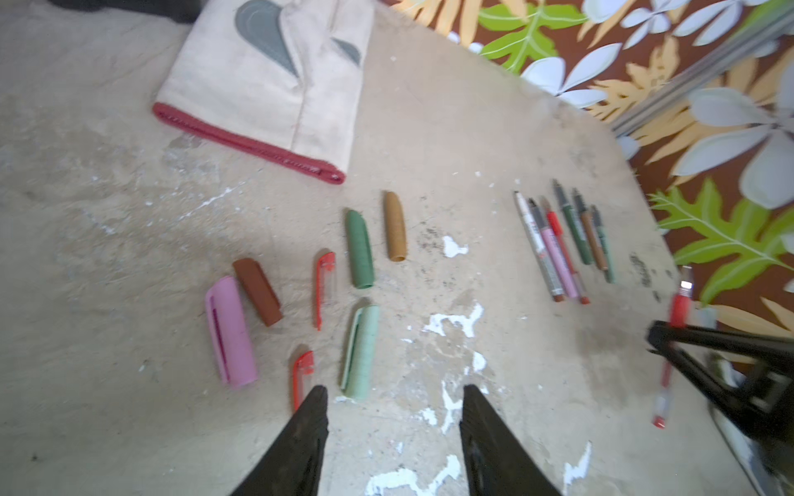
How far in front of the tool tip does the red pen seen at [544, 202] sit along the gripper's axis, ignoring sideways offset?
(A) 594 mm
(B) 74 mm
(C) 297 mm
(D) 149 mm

(C) 297 mm

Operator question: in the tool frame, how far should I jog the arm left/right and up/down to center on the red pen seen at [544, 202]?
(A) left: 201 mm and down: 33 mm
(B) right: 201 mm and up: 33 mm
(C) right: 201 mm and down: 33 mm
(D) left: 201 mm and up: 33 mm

(C) right: 201 mm and down: 33 mm

